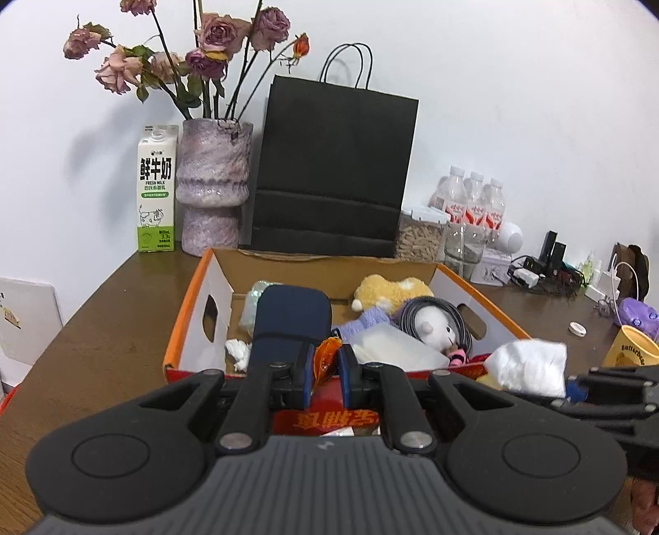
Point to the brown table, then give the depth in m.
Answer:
[103, 329], 0.284 m

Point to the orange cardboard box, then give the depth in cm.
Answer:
[183, 325], 21.3 cm

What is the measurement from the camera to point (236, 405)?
0.073 meters

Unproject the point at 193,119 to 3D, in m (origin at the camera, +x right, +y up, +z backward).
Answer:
(-0.215, 0.250, -0.415)

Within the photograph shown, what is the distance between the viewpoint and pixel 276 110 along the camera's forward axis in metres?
0.444

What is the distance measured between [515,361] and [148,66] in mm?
592

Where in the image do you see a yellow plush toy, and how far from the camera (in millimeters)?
[391,292], 374 millimeters

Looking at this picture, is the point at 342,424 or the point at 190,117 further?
the point at 190,117

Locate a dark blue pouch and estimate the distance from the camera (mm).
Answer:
[290, 321], 273 mm

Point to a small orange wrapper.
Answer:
(325, 356)

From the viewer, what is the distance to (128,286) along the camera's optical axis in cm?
38.1

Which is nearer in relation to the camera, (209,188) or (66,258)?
(209,188)

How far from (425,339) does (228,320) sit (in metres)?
0.219

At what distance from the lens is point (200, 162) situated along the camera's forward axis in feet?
1.439

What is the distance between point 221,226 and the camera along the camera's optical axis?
0.509 metres

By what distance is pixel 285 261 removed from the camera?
0.394 meters

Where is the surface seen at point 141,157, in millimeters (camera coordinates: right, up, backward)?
(-321, 205, -432)

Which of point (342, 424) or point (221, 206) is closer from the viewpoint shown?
point (342, 424)

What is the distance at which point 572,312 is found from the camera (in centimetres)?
53.1

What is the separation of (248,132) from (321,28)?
0.281 meters

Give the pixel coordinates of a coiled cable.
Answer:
(410, 315)

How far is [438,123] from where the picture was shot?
582 millimetres

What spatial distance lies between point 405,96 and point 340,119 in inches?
8.04
